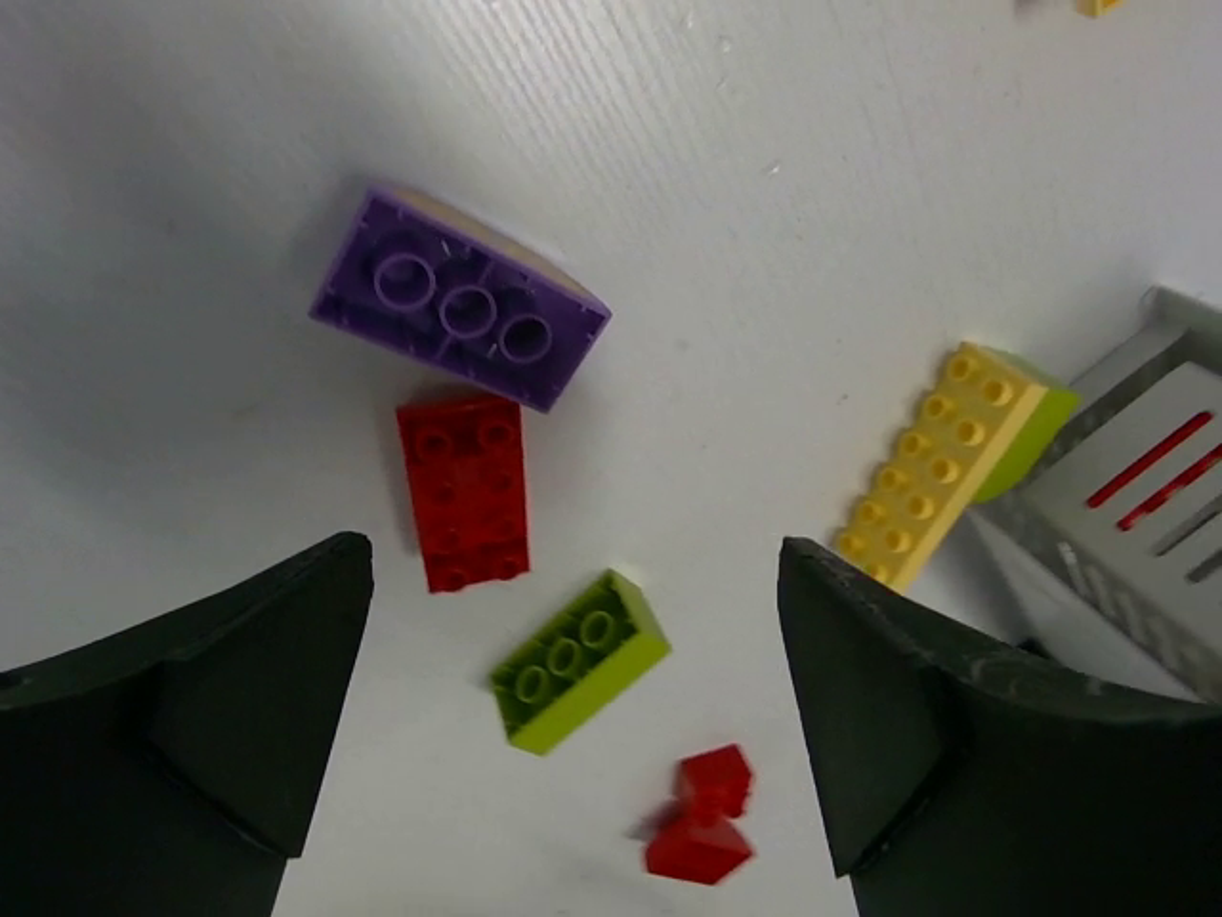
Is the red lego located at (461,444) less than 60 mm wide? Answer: yes
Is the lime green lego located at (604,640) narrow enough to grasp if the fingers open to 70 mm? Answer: yes
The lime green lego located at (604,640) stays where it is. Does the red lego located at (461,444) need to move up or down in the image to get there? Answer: down
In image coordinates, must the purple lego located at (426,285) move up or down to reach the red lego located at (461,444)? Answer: down
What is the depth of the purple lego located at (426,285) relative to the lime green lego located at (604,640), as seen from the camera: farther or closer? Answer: closer
